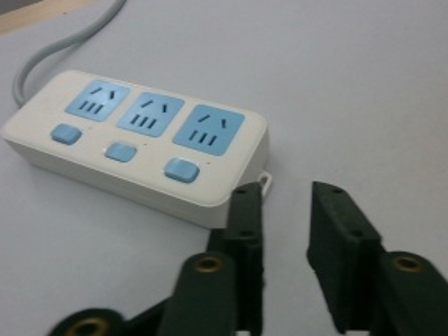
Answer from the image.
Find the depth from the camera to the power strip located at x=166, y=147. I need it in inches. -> 7.8 inches
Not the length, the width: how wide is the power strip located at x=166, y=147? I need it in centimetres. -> 7.3 centimetres
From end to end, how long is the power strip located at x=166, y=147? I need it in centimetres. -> 17.3 centimetres
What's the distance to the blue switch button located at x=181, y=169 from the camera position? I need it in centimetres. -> 18.6 centimetres
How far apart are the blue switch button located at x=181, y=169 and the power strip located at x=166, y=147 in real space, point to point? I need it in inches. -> 0.8 inches
